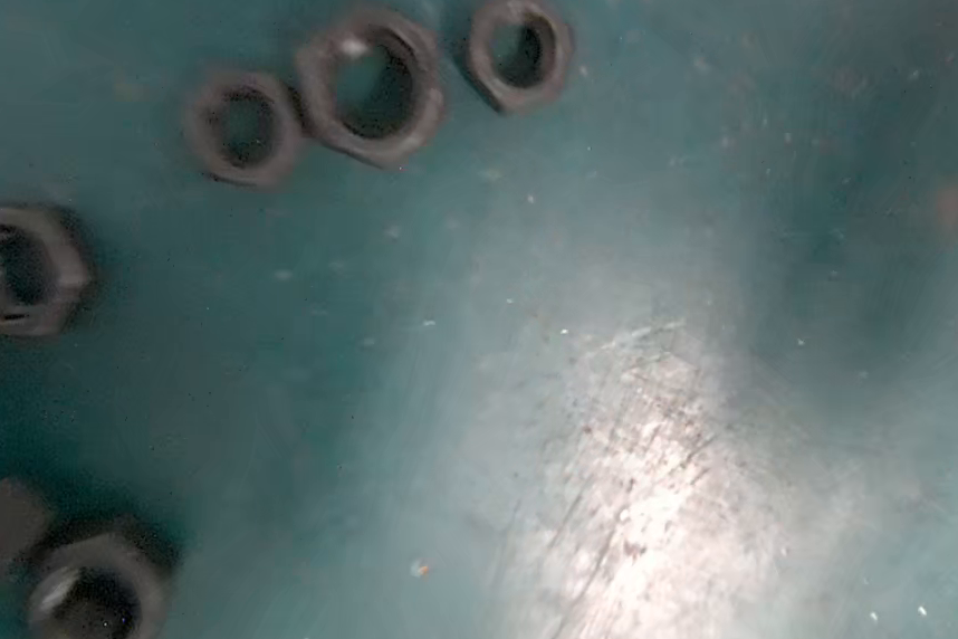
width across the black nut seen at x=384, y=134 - 1.0 in
